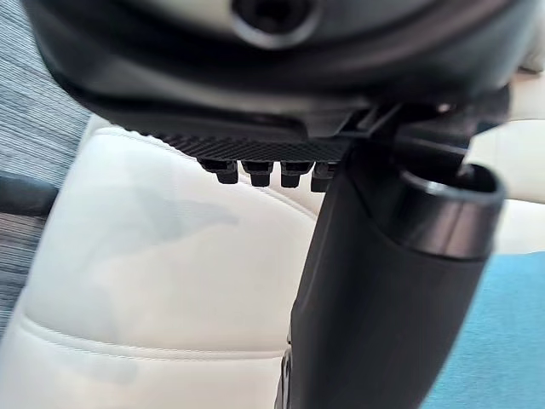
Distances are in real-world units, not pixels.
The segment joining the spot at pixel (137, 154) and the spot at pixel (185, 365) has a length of 19 cm.
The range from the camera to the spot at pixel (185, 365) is 23 cm.
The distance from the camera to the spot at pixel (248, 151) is 7 cm.
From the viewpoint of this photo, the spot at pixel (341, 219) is 5 cm away.
